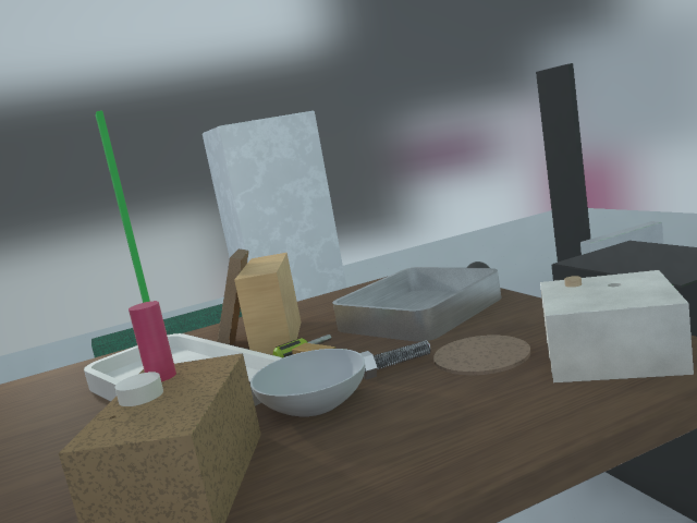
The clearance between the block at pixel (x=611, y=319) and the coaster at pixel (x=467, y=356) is 2 cm.
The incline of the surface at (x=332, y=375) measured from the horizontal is 42°.
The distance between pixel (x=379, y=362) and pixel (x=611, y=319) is 23 cm.
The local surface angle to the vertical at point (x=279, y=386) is 45°.
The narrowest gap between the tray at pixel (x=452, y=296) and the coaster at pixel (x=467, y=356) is 3 cm.
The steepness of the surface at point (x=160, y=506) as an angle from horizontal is 90°.
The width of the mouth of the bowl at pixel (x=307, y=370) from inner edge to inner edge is 11 cm.
